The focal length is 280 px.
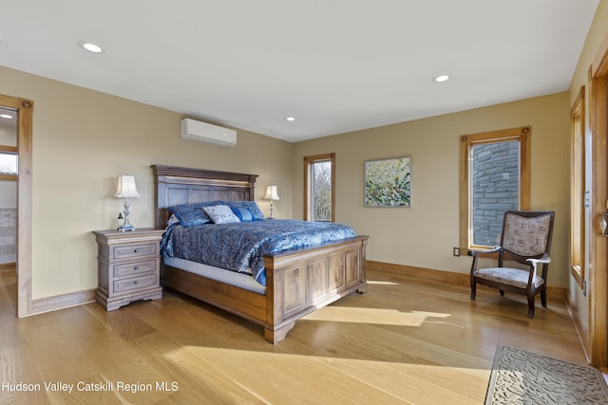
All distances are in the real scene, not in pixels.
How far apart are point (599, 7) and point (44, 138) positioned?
16.2ft

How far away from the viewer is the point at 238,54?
2.54 meters

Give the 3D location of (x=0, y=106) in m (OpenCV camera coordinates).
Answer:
(-2.99, -0.95, 2.77)

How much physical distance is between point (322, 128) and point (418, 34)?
9.41ft

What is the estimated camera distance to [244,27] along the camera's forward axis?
2.14 m

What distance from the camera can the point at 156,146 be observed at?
392cm

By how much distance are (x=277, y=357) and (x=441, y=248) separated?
3.13 m

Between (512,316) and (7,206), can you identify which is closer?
(512,316)

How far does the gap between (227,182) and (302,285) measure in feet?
8.95

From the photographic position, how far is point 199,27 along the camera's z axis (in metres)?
2.14

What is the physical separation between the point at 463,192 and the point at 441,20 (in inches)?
104

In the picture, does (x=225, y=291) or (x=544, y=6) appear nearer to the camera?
(x=544, y=6)

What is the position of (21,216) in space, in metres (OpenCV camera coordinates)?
(-2.86, 0.14, 2.83)

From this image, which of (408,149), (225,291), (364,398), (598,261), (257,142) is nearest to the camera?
(364,398)

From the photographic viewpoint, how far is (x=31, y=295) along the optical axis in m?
2.88

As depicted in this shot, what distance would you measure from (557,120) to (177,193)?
503cm

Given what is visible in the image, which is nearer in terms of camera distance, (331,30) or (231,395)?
(231,395)

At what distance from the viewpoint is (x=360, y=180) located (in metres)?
5.11

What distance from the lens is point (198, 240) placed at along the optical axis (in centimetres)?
317

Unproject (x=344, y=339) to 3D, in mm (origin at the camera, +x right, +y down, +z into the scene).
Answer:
(344, 1166, 2389)

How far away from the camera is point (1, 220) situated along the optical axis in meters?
4.61

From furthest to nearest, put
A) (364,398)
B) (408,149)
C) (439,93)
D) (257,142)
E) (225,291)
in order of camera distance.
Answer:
1. (257,142)
2. (408,149)
3. (439,93)
4. (225,291)
5. (364,398)

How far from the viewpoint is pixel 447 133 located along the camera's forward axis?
13.7ft
